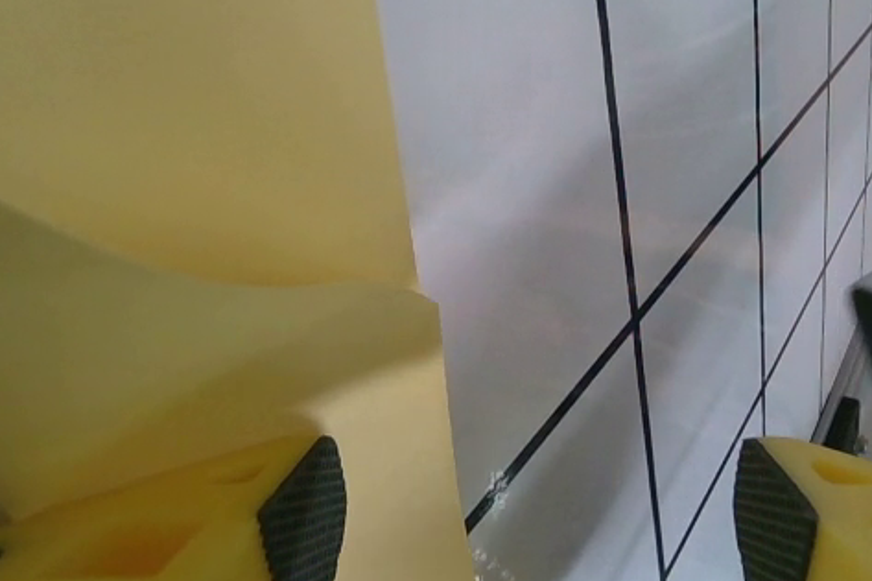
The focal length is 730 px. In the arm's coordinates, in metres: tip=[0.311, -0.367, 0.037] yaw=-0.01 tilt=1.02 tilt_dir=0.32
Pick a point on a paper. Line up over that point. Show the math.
Paper: at (181, 272)
Spot straight below the gripper: (379, 413)
Error right in the image ≈ -0.029 m
Error up in the image ≈ 0.029 m
Image right, in the arm's axes = (cos(yaw), sin(yaw)) = (cos(-0.01), sin(-0.01)) = (1.000, -0.010)
Image up, in the arm's axes = (-sin(yaw), cos(yaw)) = (0.010, 1.000)
Move = error right · image right + error up · image up = -0.029 · (1.000, -0.010) + 0.029 · (0.010, 1.000) = (-0.029, 0.029) m
Target = tip + move = (0.311, -0.367) + (-0.029, 0.029) = (0.282, -0.338) m
Distance to move = √((-0.029)² + 0.029²) = 0.041 m
Lined up to begin with (within 0.02 m)? 0.041 ≥ 0.02, so no
